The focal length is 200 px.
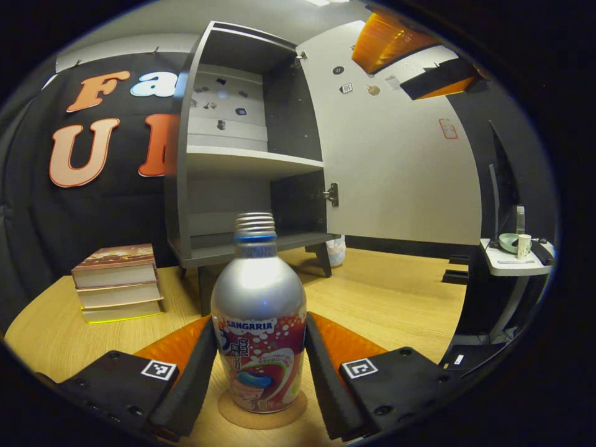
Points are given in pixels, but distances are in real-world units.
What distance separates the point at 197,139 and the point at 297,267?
23.23 inches

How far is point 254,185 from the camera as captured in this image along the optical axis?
661 millimetres

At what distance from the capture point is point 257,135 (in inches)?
27.61

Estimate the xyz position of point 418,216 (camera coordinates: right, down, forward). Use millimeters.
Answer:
(240, -15, 340)

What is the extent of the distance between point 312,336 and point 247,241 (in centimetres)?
7.8

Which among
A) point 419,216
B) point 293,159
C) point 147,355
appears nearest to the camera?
point 147,355

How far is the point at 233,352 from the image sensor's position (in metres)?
0.09

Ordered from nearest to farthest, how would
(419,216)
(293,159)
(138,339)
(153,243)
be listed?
(138,339) < (419,216) < (293,159) < (153,243)

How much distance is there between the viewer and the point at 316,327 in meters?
0.12

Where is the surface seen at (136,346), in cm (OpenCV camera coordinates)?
(-25.8, 24.4, 18.9)

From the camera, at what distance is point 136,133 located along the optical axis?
20.00 inches

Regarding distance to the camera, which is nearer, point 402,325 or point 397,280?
point 402,325

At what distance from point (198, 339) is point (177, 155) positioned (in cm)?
32.4

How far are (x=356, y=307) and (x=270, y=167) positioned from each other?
414mm

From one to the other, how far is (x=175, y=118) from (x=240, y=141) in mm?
331

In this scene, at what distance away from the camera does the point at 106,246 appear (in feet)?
1.52

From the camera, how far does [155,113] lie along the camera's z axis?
0.54 m

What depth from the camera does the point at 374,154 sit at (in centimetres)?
39.9

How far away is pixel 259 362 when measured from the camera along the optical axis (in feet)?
0.30

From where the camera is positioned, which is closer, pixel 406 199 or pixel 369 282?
pixel 406 199

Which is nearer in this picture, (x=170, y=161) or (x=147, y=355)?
(x=147, y=355)

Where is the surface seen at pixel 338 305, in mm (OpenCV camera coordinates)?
(95, 198, 390)

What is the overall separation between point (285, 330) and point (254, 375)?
0.05 m
